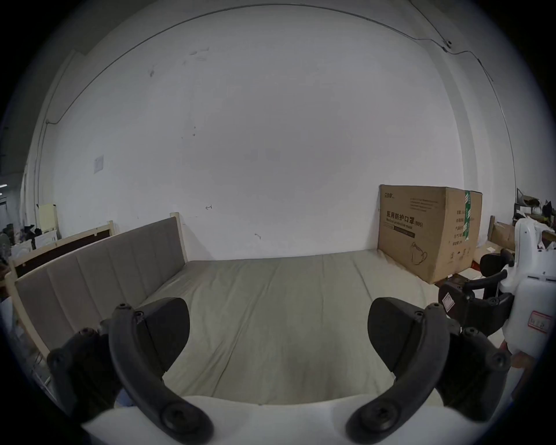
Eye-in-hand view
Query: Can you tell how far point (246,302) is from the camera? Roughly is fine.
Result: 657 mm, roughly.
Query: Can you tell how far point (141,187) is from the camera? Roughly is fine.
Result: 1036 mm, roughly.
Query: Can you tell how far point (390,134) is from the camera? Roughly is fine.
Result: 968 mm, roughly.
Query: Can you tell how far point (263,213) is from the camera? Roughly is fine.
Result: 1103 mm, roughly.
Query: Can you tell how far point (335,298) is from the camera? Roughly is fine.
Result: 645 mm, roughly.
Query: Can you tell how far point (227,85) is from the camera? Roughly is fine.
Result: 893 mm, roughly.
